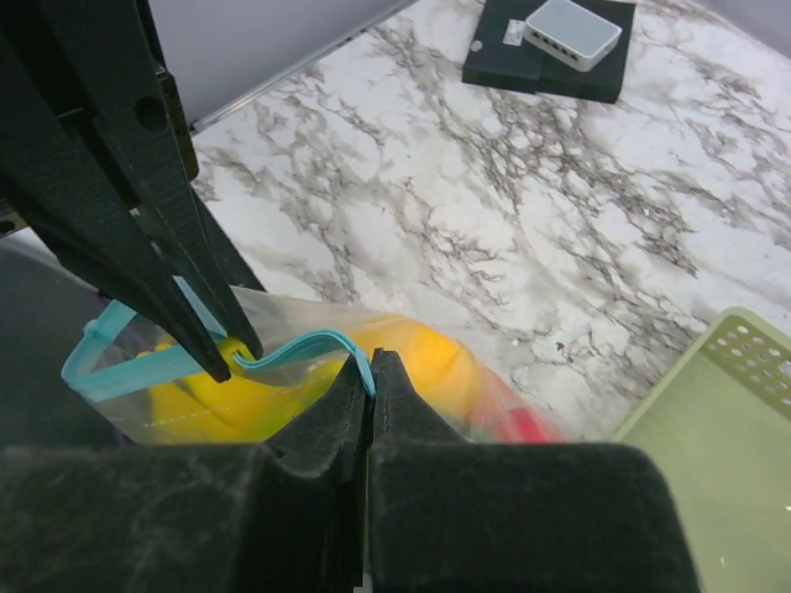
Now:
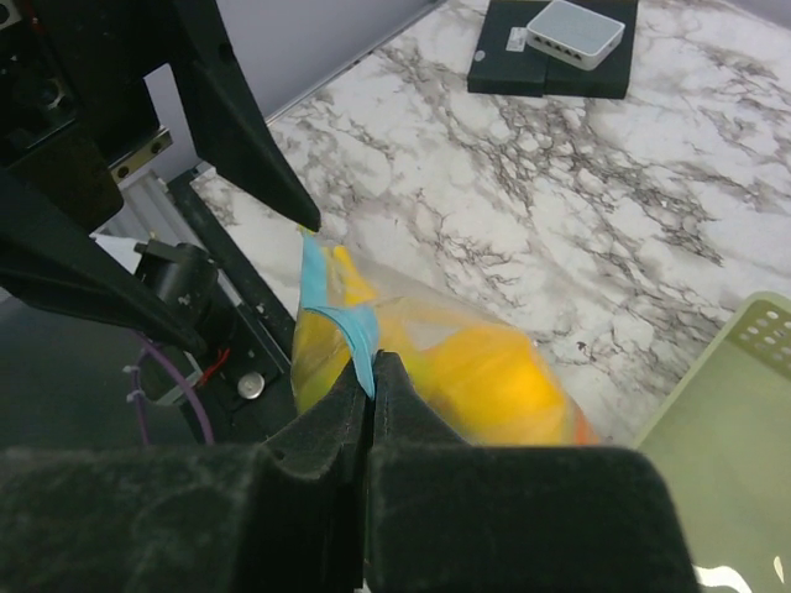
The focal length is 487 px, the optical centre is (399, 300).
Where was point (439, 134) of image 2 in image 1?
[431, 123]
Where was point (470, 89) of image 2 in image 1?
[464, 79]
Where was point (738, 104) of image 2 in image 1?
[722, 119]
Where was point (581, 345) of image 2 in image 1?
[560, 346]
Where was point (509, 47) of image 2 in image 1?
[506, 40]
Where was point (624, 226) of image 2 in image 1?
[608, 231]
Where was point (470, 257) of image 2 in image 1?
[456, 251]
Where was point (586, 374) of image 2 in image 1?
[563, 375]
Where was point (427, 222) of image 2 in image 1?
[414, 213]
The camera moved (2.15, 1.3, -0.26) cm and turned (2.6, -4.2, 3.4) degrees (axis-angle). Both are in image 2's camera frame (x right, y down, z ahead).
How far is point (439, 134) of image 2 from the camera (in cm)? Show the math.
Match in image 1: (431, 123)
Lens distortion: small
Corrected for the turn = (431, 123) rotated by (-2.6, 4.2, -3.4) degrees = (456, 144)
Parallax in x = 456 - 439 = 17 px
Pixels from centre = 456 - 399 = 57 px
Depth = (focal length · move right - pixels from centre · move ahead) / parallax = (487 · 2.15 - 57 · (-0.26)) / 17 = (1047.05 - (-14.82)) / 17 = 1061.87 / 17 = 62.5 cm
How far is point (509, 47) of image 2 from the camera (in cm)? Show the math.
Match in image 1: (506, 40)
Lens distortion: small
Corrected for the turn = (506, 40) rotated by (-2.6, 4.2, -3.4) degrees = (526, 57)
Parallax in x = 526 - 509 = 17 px
Pixels from centre = 526 - 399 = 127 px
Depth = (focal length · move right - pixels from centre · move ahead) / parallax = (487 · 2.15 - 127 · (-0.26)) / 17 = (1047.05 - (-33.02)) / 17 = 1080.07 / 17 = 63.5 cm
